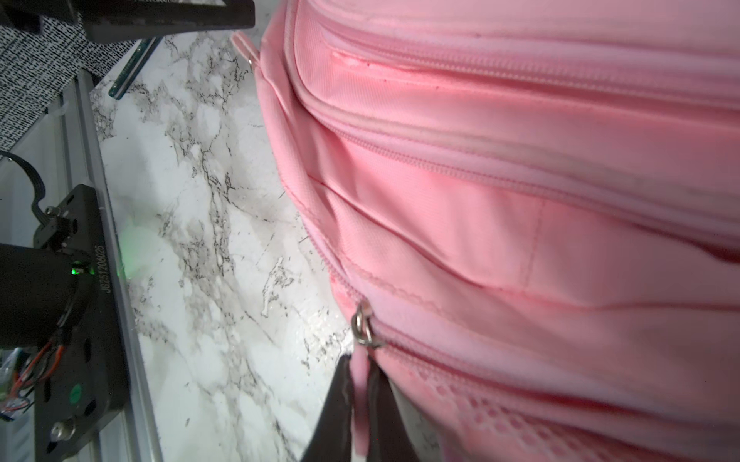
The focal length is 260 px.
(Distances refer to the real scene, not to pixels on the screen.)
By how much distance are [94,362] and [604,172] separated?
27.1 centimetres

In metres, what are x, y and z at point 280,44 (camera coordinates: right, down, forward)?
(-0.045, -0.094, 0.143)

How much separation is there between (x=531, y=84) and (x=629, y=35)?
0.067ft

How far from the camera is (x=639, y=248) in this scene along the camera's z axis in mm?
68

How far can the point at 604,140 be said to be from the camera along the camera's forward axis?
68 mm

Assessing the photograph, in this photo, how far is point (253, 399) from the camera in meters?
0.134

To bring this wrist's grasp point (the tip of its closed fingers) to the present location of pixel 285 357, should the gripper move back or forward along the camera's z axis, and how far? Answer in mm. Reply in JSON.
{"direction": "forward", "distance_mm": 38}

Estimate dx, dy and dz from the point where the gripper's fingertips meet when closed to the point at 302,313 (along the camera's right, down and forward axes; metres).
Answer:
(-0.032, -0.008, 0.042)

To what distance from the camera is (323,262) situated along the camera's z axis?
0.141 m

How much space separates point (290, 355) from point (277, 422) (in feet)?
0.094

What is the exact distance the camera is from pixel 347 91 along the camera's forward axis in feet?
0.364

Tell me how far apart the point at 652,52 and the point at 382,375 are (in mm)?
106

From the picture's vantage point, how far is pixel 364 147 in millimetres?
108

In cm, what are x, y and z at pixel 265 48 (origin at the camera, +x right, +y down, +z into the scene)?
(-5.2, -8.9, 13.9)

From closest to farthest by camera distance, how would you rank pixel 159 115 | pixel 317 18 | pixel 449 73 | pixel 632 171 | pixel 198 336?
pixel 632 171 → pixel 449 73 → pixel 317 18 → pixel 198 336 → pixel 159 115

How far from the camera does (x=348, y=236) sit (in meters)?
0.099

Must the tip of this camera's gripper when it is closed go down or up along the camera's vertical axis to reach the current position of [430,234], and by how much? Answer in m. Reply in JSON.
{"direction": "up", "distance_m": 0.048}

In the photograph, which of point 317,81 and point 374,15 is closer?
point 374,15

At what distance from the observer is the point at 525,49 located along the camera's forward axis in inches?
2.85

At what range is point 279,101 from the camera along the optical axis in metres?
0.129

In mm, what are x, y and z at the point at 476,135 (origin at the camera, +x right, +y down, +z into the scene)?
(35, -26, 79)

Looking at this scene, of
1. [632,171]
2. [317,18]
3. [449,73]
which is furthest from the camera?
[317,18]

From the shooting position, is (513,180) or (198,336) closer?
(513,180)

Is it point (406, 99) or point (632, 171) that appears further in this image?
point (406, 99)

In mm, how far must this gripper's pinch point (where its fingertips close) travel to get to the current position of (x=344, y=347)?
31

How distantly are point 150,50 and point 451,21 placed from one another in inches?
13.63
